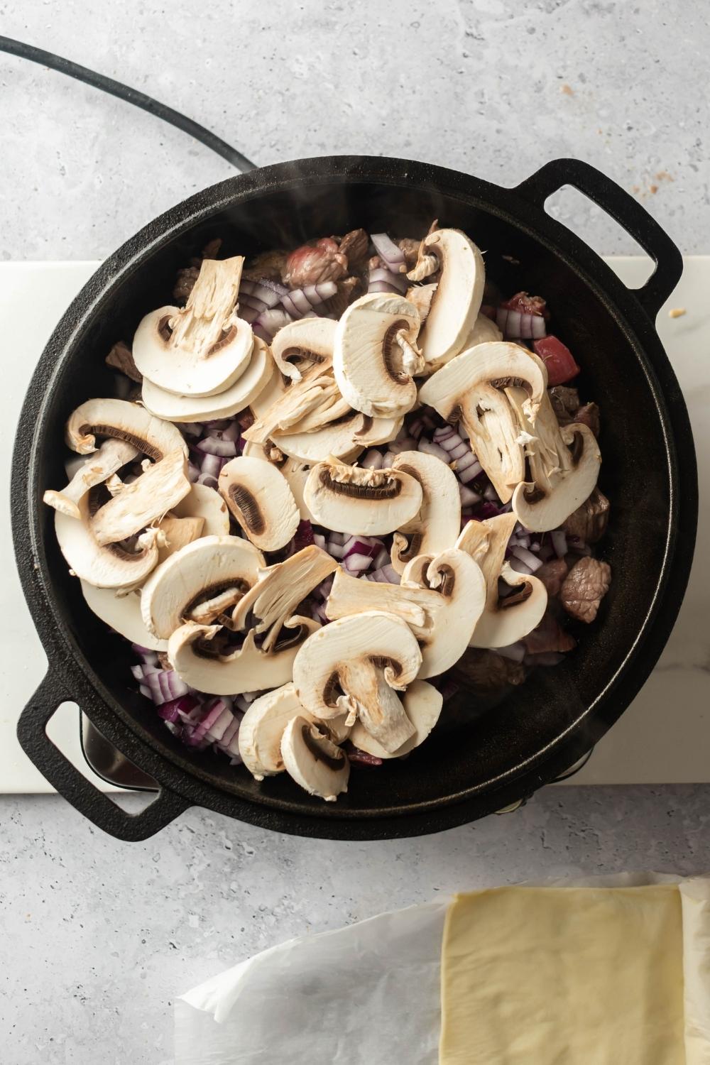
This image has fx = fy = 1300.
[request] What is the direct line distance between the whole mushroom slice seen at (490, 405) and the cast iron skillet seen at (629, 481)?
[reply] 7.8 centimeters
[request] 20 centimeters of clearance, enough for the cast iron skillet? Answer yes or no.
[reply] No
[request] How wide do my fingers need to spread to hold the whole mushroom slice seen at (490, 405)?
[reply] 4.8 centimeters
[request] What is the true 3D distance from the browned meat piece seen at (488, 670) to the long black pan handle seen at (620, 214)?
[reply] 19.9 centimeters
